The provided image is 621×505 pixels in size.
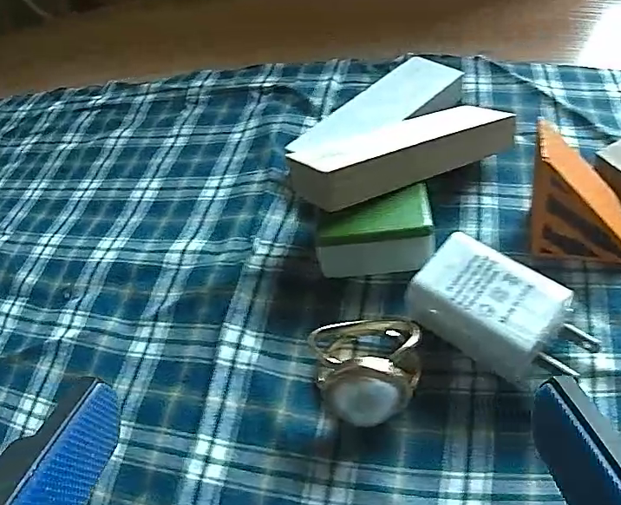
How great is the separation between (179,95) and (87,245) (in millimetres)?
110

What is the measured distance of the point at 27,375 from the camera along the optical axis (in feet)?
0.608

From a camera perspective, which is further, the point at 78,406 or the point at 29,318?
the point at 29,318

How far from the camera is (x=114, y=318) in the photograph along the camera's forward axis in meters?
0.197

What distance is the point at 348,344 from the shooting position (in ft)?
0.558

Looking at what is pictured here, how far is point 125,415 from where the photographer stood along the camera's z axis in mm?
170

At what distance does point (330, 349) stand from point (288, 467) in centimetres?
4.1

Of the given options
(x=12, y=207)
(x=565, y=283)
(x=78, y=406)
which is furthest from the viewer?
(x=12, y=207)

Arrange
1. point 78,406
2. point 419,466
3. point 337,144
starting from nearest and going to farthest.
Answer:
1. point 78,406
2. point 419,466
3. point 337,144

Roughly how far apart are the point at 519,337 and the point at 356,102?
0.445 feet

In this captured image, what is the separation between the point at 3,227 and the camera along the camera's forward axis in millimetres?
247

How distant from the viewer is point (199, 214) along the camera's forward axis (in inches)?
8.87

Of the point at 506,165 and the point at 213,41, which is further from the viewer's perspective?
the point at 213,41

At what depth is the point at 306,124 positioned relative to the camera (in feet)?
0.811

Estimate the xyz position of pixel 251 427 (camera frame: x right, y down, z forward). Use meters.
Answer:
(-0.018, 0.054, 0.159)

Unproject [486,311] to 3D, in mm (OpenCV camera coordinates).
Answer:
(50, 17, 146)

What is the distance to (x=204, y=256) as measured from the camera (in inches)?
8.11

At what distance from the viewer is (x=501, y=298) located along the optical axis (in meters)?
0.148

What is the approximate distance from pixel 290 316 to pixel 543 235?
90 mm

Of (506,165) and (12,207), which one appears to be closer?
(506,165)

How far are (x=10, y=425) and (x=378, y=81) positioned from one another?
0.217 meters

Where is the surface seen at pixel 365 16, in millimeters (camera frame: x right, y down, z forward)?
(35, -153, 322)

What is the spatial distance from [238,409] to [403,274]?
72mm
